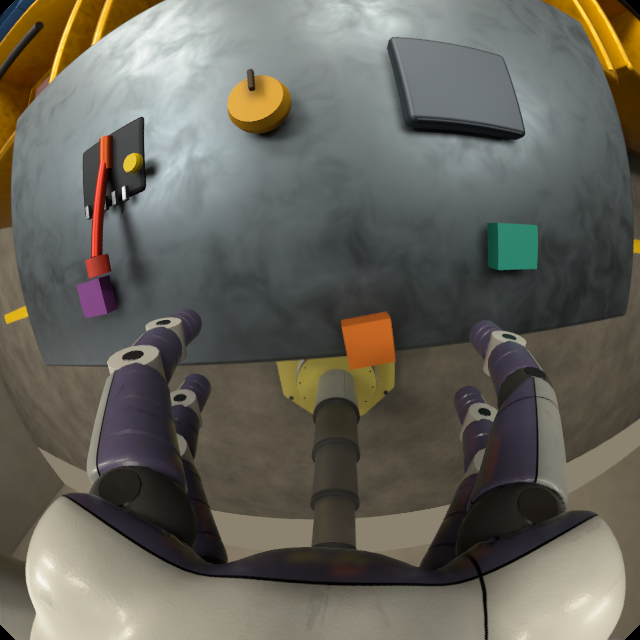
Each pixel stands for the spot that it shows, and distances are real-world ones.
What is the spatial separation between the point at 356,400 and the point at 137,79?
1.072m

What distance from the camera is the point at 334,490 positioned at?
0.562 meters

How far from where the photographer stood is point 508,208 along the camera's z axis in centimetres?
23.2

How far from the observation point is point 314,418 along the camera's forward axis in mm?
935

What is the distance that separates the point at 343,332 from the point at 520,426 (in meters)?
0.210

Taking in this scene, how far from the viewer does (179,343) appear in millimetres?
148

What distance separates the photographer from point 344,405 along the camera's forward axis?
2.942 ft

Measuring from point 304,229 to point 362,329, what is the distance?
0.383ft

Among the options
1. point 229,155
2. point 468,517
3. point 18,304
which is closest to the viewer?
point 468,517

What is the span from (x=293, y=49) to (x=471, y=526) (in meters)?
0.385

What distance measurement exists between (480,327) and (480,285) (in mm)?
121

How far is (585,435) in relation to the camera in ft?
4.742

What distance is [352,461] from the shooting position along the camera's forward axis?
0.680 m

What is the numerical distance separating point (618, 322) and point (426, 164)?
2316 mm

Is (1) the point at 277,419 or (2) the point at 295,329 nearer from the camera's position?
(2) the point at 295,329

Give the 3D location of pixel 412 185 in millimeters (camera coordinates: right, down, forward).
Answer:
(94, -137, 236)

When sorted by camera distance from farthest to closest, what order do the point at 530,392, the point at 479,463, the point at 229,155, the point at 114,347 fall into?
the point at 114,347
the point at 229,155
the point at 479,463
the point at 530,392

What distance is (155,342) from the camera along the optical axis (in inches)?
4.88

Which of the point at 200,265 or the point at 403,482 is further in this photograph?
the point at 403,482

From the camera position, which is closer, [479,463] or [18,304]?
[479,463]

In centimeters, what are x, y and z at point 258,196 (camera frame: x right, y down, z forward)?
(-6.3, -12.7, 24.8)

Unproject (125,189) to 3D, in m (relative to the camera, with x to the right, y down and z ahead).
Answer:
(-0.236, -0.158, 0.235)

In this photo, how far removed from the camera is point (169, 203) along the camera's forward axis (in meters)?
0.252
